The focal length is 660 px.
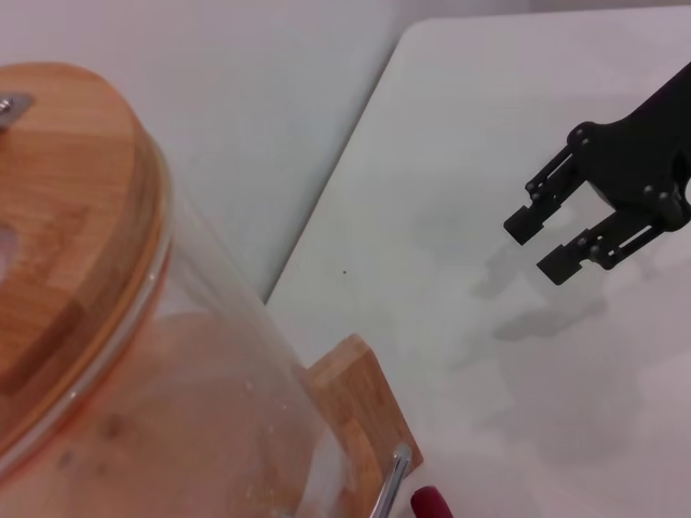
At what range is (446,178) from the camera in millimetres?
566

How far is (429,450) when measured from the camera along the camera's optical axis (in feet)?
1.382

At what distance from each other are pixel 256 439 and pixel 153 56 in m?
0.304

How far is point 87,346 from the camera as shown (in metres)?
0.146

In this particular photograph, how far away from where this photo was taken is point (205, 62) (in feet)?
1.550

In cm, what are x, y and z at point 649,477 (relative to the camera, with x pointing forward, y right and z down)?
(37.4, 17.5, 12.1)

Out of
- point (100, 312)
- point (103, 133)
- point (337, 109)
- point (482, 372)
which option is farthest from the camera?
point (337, 109)

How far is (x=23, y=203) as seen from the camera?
164 millimetres

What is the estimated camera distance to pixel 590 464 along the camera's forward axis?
1.271 feet

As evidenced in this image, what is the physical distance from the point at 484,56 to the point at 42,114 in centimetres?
54.2

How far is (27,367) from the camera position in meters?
0.137

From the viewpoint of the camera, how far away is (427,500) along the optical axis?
0.337 metres

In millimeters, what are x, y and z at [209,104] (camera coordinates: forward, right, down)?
(478, -92, -115)

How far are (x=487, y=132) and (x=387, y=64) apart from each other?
0.173m

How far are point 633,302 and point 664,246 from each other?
52 mm

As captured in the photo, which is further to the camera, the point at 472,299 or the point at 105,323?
the point at 472,299

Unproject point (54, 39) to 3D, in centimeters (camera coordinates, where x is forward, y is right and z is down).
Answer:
(36.8, -15.7, -12.4)

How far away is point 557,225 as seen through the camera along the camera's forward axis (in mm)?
502

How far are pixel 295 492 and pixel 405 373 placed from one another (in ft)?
0.738

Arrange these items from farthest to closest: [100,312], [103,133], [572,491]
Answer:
1. [572,491]
2. [103,133]
3. [100,312]

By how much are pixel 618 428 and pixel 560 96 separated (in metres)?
0.313

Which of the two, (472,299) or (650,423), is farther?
(472,299)

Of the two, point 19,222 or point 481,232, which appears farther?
point 481,232
